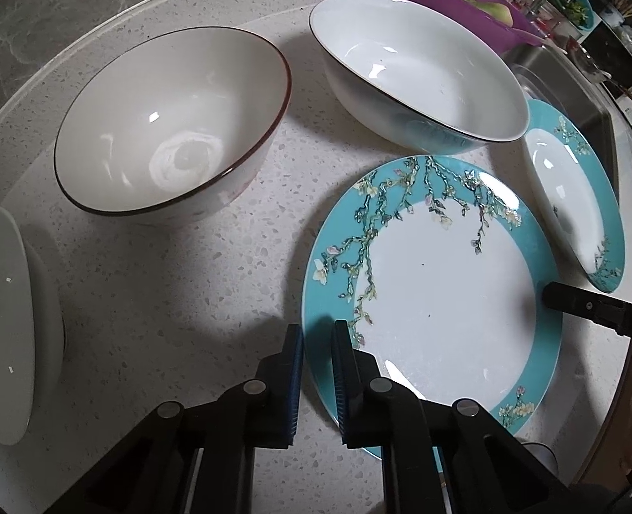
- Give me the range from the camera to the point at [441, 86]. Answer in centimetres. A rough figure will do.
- 21 cm
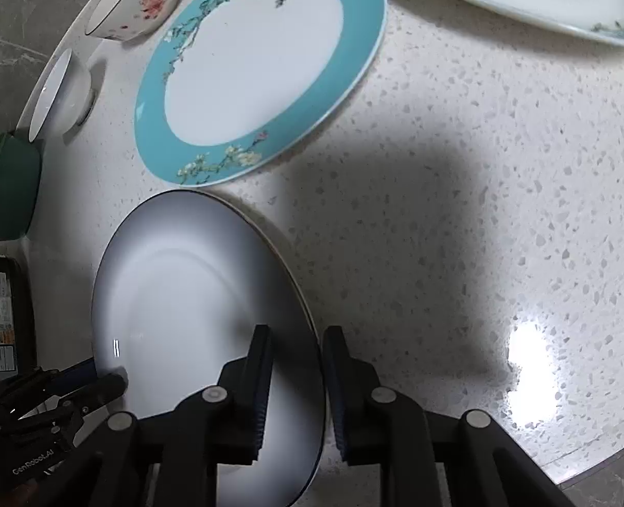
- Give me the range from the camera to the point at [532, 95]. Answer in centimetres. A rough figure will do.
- 9 cm
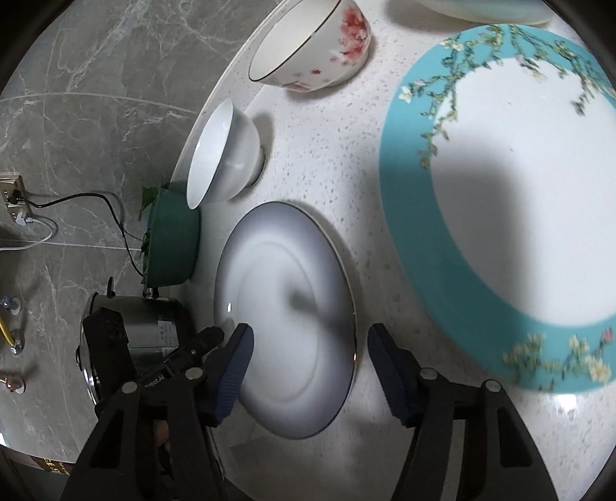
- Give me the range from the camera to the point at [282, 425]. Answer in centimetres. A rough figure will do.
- 16 cm
